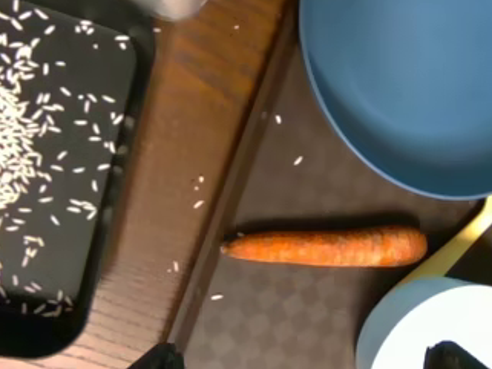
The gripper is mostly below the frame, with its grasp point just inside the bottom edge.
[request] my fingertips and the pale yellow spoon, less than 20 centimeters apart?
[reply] No
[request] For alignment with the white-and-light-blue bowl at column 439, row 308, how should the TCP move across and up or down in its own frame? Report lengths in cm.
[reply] 9.1 centimeters to the right, then 14.1 centimeters down
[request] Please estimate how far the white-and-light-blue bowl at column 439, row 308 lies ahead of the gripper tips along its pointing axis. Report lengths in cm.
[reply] 19.1 centimeters
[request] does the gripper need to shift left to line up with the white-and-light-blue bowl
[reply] No
